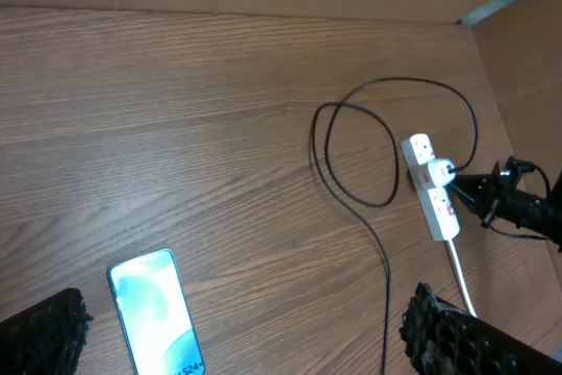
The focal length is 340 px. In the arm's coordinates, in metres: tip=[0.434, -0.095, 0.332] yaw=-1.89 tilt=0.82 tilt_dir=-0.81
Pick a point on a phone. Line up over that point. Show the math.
Phone: pixel (163, 347)
Where the gripper would land: (117, 279)
Gap right in the image ≈ 0.058 m
Gap up in the image ≈ -0.077 m
Image right, in the arm's axes = (cos(yaw), sin(yaw)) = (cos(-1.89), sin(-1.89)) = (-0.314, -0.949)
Image up, in the arm's axes = (-sin(yaw), cos(yaw)) = (0.949, -0.314)
Move = gap right × image right + gap up × image up = 0.058 × (-0.314, -0.949) + (-0.077) × (0.949, -0.314) = (-0.091, -0.031) m
Target = tip + move = (0.434, -0.095) + (-0.091, -0.031) = (0.343, -0.126) m
Distance to move = √((-0.091)² + (-0.031)²) = 0.096 m
Lined up already (within 0.02 m)? 0.096 ≥ 0.02, so no
